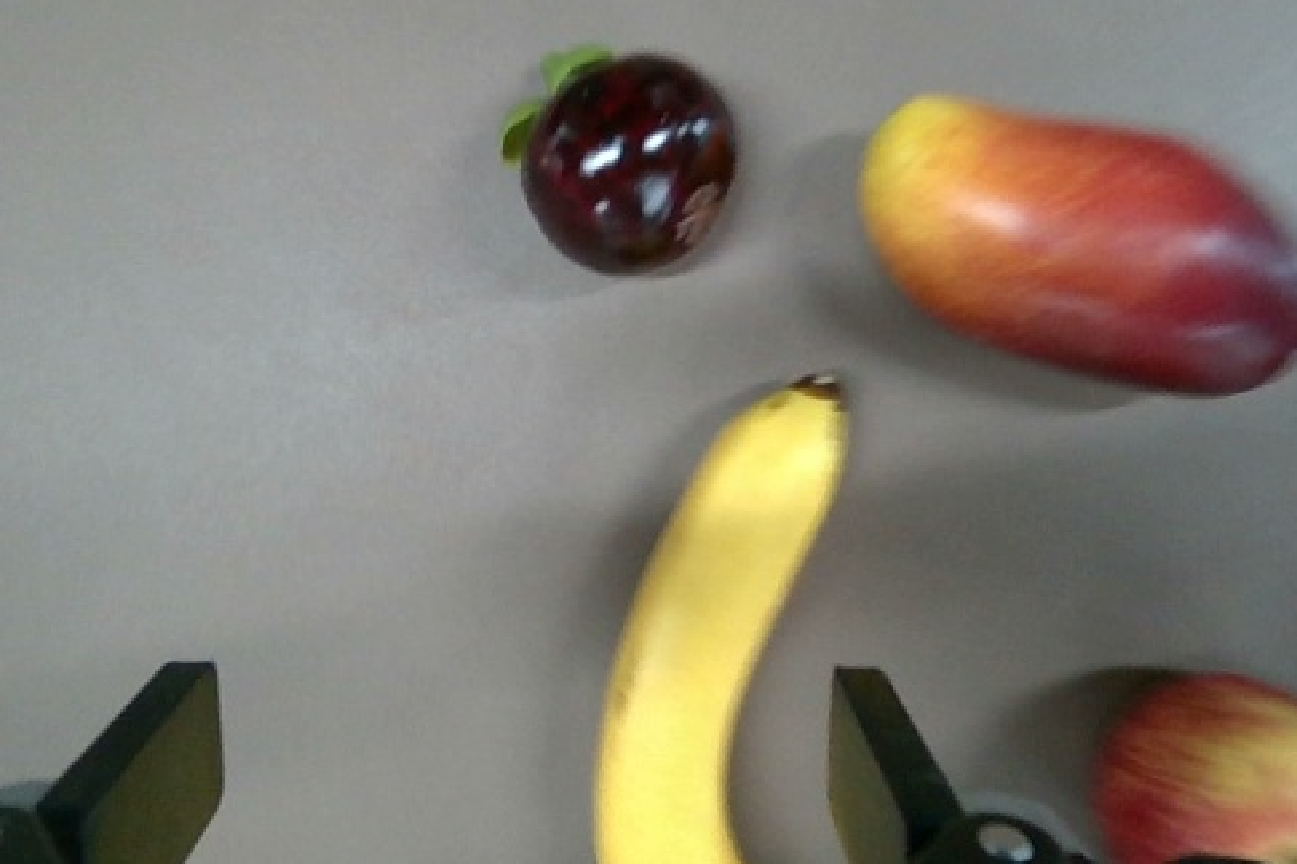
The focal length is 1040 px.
Suppose the picture is spun 180°: on which side of the dark fruit at (629, 145) does the apple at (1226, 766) land, left or right? left
Where should a robot be, left or right of the mango-like fruit at (1095, 250), to pull it away from the side edge of the picture it's nearest? left
If this photo were rotated 90 degrees counterclockwise, would the mango-like fruit at (1095, 250) be above or below the banana? above
For the shortest reach from an image edge to the apple, should the arm enter from the left or right edge? right
If a scanner read this picture from top to bottom, which of the mango-like fruit at (1095, 250) or the banana would get scanned last? the banana
